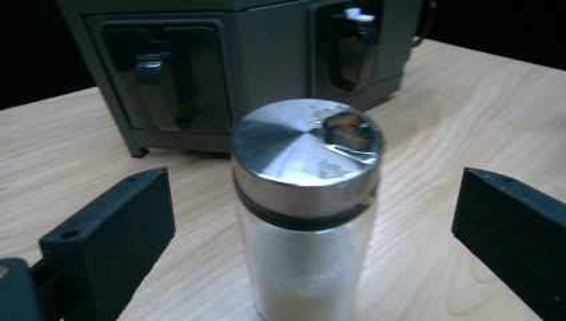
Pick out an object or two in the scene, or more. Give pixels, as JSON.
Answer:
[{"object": "steel lid", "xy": [305, 206]}]

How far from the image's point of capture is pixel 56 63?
1792 millimetres

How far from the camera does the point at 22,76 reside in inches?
68.85

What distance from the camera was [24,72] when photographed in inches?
68.62

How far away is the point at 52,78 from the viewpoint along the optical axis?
182.1 cm
